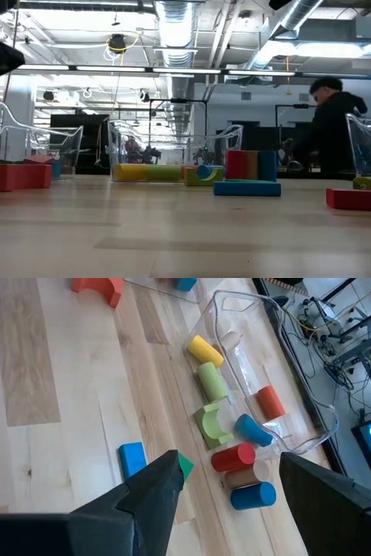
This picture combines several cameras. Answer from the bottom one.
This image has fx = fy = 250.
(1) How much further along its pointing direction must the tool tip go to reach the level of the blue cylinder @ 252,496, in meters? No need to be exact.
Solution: 0.18
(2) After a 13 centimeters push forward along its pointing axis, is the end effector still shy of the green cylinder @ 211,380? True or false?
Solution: True.
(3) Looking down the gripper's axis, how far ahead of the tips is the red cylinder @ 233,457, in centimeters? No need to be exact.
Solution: 20
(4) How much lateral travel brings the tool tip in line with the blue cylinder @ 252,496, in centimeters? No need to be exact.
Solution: 5 to the right
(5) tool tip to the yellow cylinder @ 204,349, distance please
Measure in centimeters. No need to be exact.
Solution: 32
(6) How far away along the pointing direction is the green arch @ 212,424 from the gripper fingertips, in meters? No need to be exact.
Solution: 0.25
